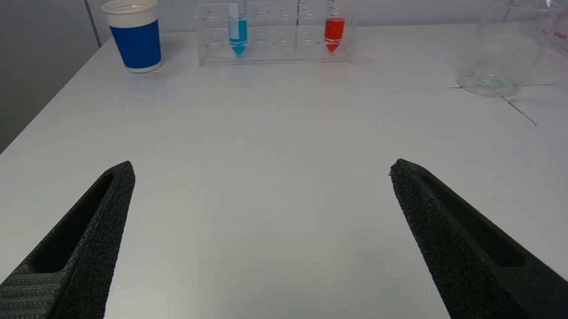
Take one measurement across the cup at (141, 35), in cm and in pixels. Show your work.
Real size ≈ 6.7 cm
Edge pixels: (113, 37), (159, 34)
Apparent size = √((159 - 113)² + (37 - 34)²) = 46 px
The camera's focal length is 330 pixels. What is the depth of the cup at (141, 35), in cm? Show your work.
Depth = focal length · real size / apparent size = 330 · 6.7 / 46 = 48.1 cm
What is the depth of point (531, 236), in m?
0.256
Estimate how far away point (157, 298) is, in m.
0.232
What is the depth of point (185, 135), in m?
0.380
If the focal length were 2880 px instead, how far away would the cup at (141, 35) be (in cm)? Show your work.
Depth = focal length · real size / apparent size = 2880 · 6.7 / 46 = 419.5 cm
